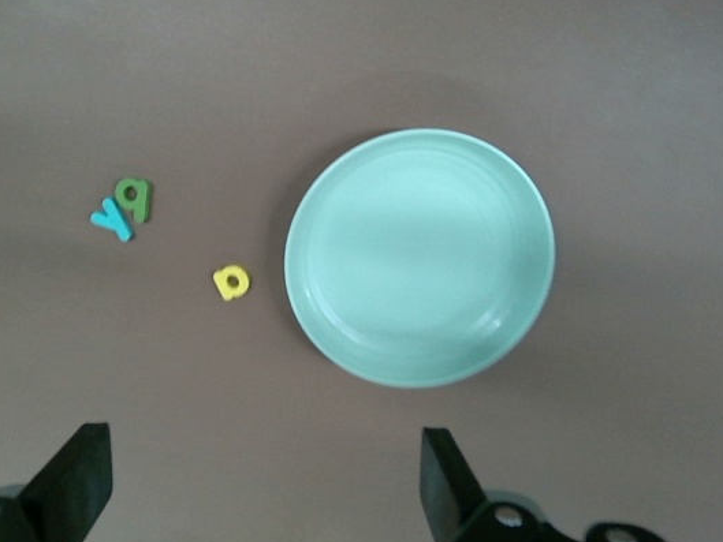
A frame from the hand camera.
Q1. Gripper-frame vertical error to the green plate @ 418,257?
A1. up by 2.3 centimeters

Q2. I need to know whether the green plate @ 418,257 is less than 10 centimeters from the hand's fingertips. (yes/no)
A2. no

